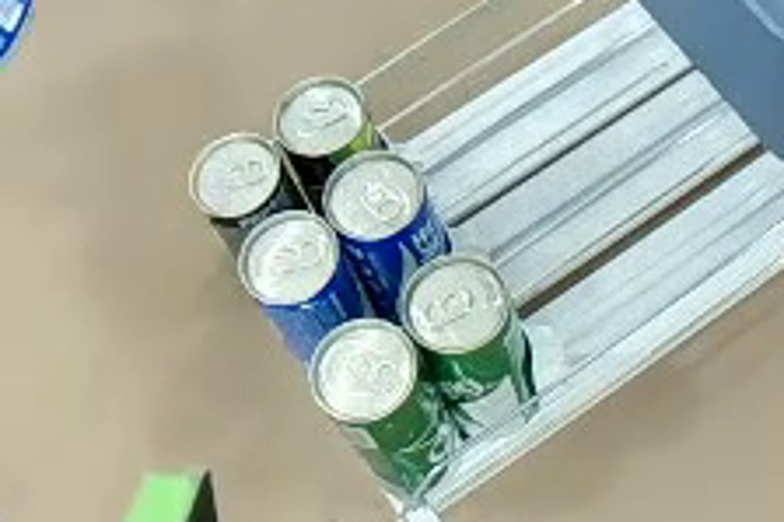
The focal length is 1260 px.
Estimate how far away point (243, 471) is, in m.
0.71
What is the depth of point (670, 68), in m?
0.81
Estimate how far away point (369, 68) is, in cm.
84.5
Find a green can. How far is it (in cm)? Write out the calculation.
Pixel: (372, 390)
Endpoints: (346, 437), (421, 374)
Span in pixels = √((421 - 346)² + (437 - 374)²) = 98 px
Physical span ≈ 4.7 cm
Distance = focal length × physical span / span in pixels = 1260 × 4.7 / 98 = 60.4 cm
